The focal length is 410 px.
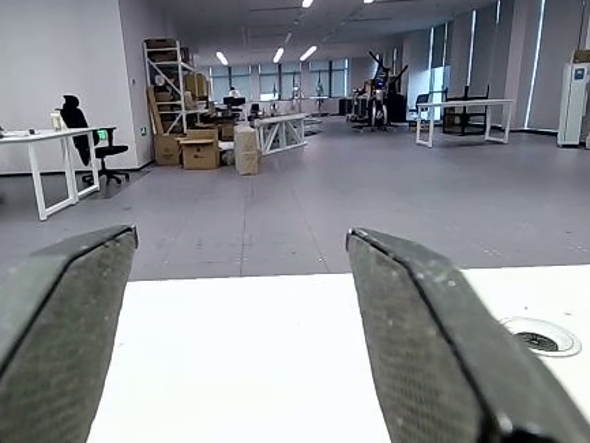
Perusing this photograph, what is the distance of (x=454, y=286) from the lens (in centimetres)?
6.9

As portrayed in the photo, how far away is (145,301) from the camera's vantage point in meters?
0.41

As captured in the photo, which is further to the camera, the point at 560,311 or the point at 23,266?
the point at 560,311

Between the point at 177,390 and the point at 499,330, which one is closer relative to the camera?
the point at 499,330

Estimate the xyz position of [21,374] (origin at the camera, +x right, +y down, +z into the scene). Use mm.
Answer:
(-36, 20, 51)

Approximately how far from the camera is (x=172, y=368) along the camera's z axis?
0.31 m

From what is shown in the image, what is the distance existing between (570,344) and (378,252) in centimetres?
34.8

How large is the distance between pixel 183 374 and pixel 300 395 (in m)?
0.09

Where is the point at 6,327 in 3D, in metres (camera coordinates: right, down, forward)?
(-0.040, 0.015, 0.054)

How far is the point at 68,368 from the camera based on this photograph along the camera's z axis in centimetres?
6.3

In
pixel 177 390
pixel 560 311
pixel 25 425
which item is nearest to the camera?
pixel 25 425

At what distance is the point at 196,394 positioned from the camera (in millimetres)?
288

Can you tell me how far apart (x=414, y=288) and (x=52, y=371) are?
0.06 meters

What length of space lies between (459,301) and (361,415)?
0.779 feet

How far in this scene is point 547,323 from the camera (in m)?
0.38

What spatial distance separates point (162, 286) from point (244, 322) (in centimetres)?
12.1

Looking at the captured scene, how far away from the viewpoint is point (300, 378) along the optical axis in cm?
30.7

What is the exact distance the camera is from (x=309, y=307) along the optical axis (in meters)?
0.41

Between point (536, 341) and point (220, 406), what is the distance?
0.843ft

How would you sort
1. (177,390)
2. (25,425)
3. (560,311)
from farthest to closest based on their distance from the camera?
(560,311), (177,390), (25,425)

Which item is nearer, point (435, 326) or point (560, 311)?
point (435, 326)

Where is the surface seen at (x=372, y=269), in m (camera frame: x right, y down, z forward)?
(0.015, 0.010, 0.085)

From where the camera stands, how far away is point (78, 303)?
0.07 meters
